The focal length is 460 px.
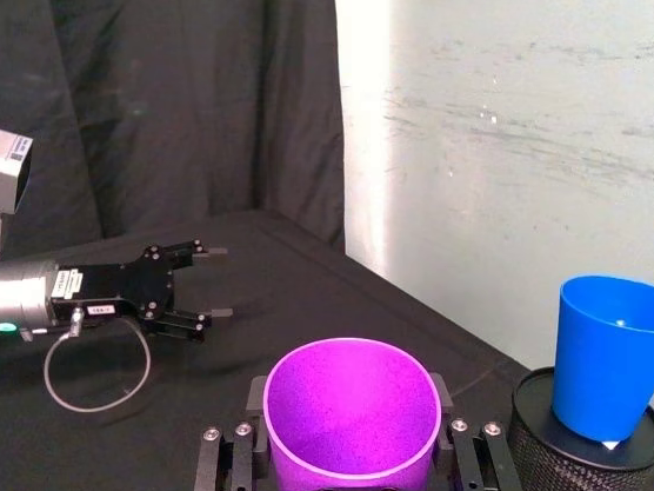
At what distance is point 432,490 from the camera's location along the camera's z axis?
0.330 m

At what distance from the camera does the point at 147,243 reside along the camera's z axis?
78.6 cm

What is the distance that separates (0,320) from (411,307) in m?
0.434

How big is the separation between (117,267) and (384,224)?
0.790 m

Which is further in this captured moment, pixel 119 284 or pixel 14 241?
pixel 14 241

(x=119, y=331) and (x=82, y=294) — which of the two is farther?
(x=119, y=331)

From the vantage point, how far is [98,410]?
38.4cm

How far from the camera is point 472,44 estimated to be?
777 millimetres

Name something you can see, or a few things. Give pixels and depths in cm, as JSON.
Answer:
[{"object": "purple cup", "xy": [352, 412], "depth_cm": 16.8}, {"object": "blue cup", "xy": [614, 355], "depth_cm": 24.2}]

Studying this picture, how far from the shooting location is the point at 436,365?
1.596 feet

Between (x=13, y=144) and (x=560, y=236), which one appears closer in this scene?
(x=13, y=144)

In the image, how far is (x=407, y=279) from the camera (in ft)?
3.594

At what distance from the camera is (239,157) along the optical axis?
0.880 meters

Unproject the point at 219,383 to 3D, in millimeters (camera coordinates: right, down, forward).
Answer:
(-108, 138, 462)

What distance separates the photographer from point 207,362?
1.610ft

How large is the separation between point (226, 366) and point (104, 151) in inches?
18.81

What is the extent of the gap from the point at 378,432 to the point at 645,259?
60.5 centimetres

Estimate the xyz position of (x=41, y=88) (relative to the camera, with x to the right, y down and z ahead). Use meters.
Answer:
(-0.428, -0.235, 0.675)
